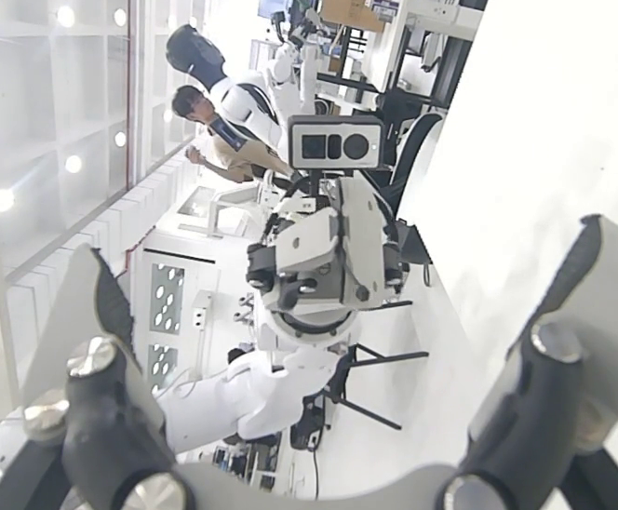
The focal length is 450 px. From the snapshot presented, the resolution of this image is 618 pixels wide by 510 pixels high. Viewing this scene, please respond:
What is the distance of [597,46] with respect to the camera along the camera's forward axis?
286 millimetres

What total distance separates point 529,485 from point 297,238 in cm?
13.8

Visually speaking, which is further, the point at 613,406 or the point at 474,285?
the point at 474,285

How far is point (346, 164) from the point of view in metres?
0.287

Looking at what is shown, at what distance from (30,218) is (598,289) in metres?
5.331

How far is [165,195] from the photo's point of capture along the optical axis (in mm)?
6101

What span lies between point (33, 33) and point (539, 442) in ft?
16.990

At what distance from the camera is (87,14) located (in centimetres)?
461.9

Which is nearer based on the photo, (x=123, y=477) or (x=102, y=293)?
(x=123, y=477)

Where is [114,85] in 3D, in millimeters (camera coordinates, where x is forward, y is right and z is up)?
(5445, -2484, 2247)

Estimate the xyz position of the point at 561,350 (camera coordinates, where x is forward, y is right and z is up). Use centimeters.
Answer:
(7.0, 4.4, -1.6)

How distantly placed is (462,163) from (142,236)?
5.949m

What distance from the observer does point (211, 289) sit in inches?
225.80

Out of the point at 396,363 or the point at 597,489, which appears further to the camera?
the point at 396,363

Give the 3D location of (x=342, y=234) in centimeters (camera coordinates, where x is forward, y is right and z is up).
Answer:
(17.1, 1.6, 1.0)

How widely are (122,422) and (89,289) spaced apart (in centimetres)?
4.6

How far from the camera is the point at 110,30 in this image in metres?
5.007

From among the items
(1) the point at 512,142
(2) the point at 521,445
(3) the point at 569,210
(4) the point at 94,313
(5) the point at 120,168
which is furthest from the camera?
(5) the point at 120,168

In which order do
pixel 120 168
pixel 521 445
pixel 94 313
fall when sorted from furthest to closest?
1. pixel 120 168
2. pixel 94 313
3. pixel 521 445

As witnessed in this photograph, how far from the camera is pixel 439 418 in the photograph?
207.1 centimetres

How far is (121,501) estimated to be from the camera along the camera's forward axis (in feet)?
0.216

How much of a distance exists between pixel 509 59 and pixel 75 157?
17.548 ft

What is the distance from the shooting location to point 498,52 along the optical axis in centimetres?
44.7
